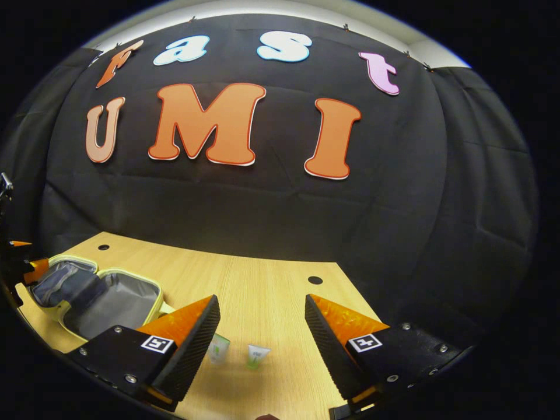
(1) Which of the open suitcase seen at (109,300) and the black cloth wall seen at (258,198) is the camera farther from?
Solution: The black cloth wall
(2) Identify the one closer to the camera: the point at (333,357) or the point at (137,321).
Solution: The point at (333,357)
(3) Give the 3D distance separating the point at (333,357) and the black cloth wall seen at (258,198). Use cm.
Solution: 53.6 centimetres
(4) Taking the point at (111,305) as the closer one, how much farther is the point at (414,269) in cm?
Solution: 51.3 centimetres
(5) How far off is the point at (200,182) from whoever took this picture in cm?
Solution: 54.8 centimetres
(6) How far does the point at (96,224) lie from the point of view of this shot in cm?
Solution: 54.3 centimetres
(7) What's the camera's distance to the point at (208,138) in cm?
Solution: 49.3 centimetres
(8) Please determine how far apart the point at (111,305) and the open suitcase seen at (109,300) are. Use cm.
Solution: 1.8 centimetres
